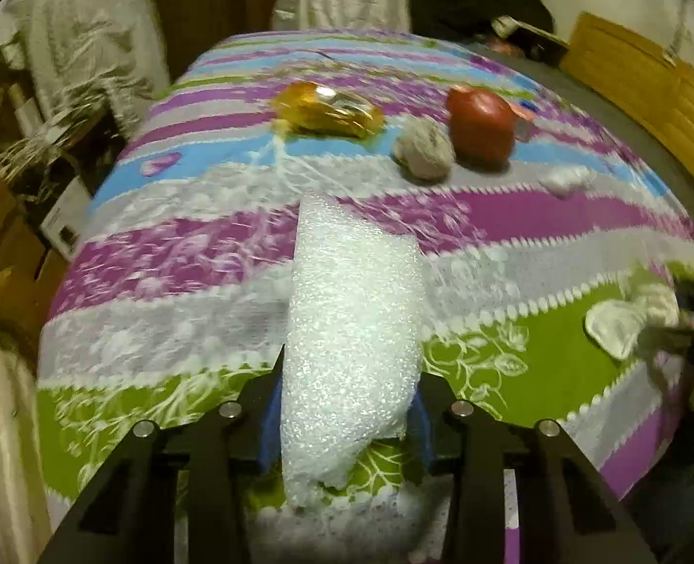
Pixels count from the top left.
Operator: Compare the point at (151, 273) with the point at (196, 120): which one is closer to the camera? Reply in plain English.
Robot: The point at (151, 273), by the look of it.
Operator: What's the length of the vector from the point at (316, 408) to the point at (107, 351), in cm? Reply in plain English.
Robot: It comes to 12.0 cm.
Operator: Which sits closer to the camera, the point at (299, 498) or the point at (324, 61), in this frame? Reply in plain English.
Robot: Should be the point at (299, 498).
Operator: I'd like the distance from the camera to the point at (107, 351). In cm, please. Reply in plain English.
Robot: Around 11.2 cm.
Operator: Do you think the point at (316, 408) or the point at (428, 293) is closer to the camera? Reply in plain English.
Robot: The point at (316, 408) is in front.
